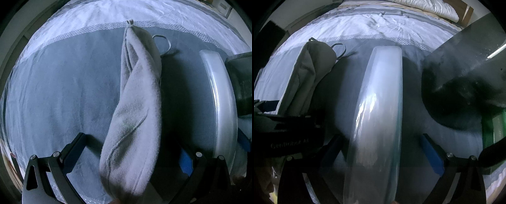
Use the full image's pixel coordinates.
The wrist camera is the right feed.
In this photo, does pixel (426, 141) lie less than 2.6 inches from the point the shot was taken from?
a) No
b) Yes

a) No

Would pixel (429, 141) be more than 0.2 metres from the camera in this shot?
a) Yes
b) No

b) No

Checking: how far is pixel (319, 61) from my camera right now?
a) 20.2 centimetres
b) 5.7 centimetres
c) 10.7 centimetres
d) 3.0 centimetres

c) 10.7 centimetres

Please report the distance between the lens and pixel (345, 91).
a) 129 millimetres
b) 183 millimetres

a) 129 millimetres

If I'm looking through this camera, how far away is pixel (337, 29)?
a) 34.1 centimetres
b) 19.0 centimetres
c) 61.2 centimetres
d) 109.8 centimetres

b) 19.0 centimetres

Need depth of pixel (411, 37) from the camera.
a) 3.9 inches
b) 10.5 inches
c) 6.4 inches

c) 6.4 inches

